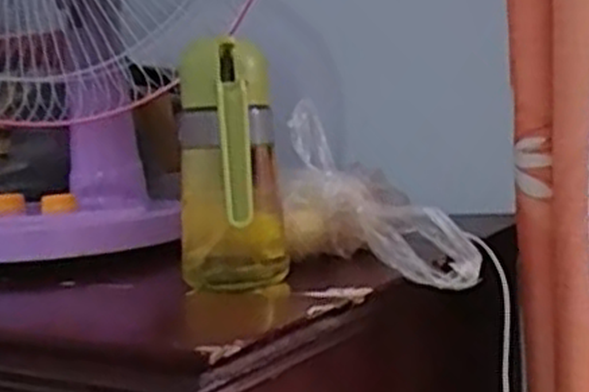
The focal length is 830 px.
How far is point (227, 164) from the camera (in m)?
0.53
